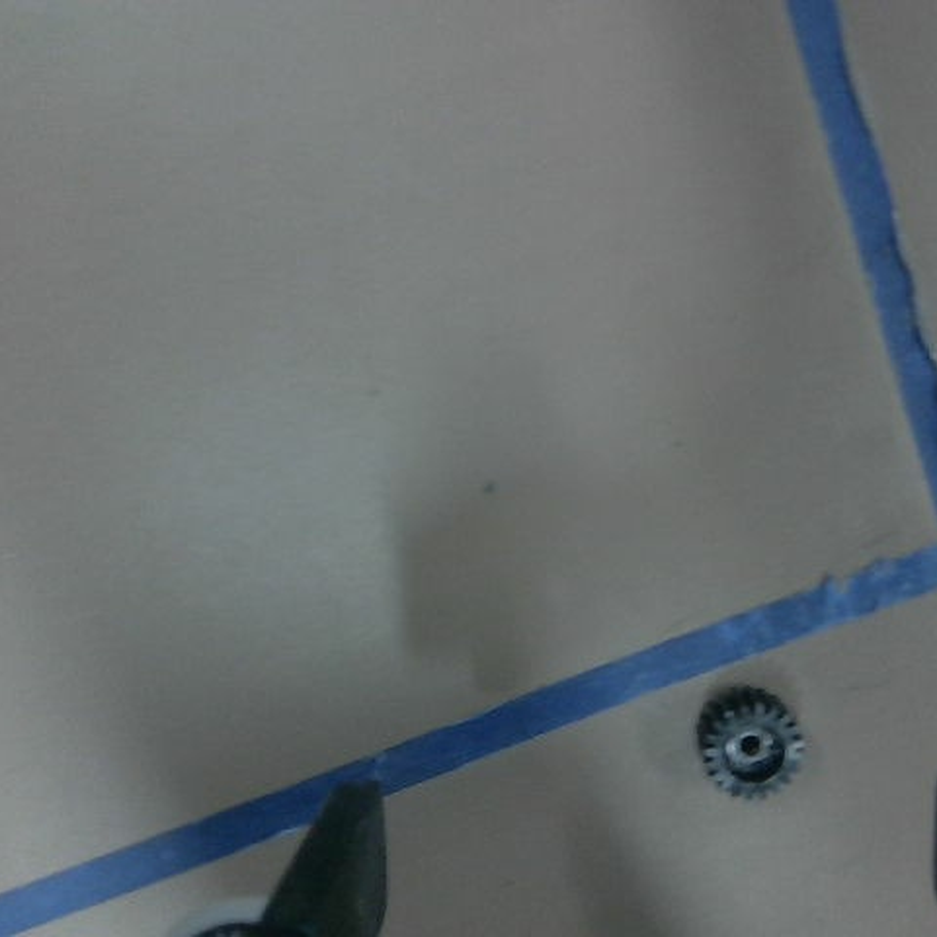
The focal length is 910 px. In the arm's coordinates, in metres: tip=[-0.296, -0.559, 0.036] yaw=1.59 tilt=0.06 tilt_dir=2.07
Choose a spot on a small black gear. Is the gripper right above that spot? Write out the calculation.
Small black gear: pixel (748, 733)
Going straight down, the gripper lands at: (631, 716)
Error right in the picture ≈ 0.026 m
Error up in the picture ≈ -0.003 m
Picture right, in the arm's axes = (cos(yaw), sin(yaw)) = (cos(1.59), sin(1.59)) = (-0.019, 1.000)
Picture up, in the arm's axes = (-sin(yaw), cos(yaw)) = (-1.000, -0.019)
Move = error right · picture right + error up · picture up = 0.026 · (-0.019, 1.000) + (-0.003) · (-1.000, -0.019) = (0.003, 0.026) m
New position = tip + move = (-0.296, -0.559) + (0.003, 0.026) = (-0.293, -0.533) m
Distance to move = √(0.003² + 0.026²) = 0.026 m
Lined up (within 0.02 m)? 0.026 ≥ 0.02, so no
